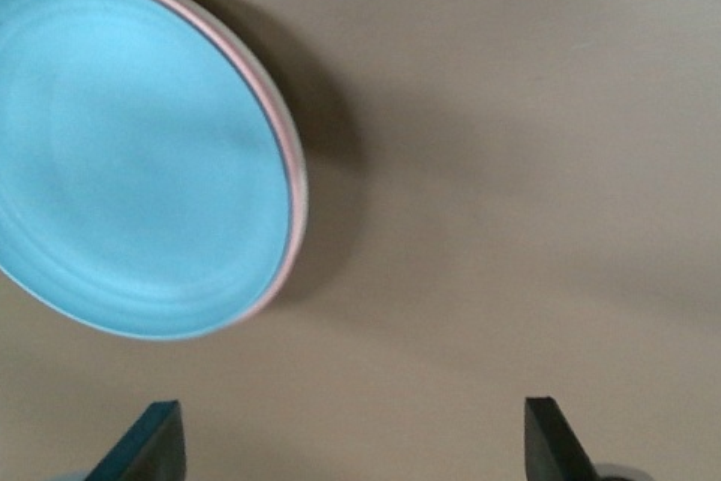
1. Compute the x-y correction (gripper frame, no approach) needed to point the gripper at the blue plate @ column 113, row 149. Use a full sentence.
In the gripper frame, pointing the fingers straight at the blue plate @ column 113, row 149 calls for a shift of 14.4 centimetres to the left and 6.7 centimetres up.
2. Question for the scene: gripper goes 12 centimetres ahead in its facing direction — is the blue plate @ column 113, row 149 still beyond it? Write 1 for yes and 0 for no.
1
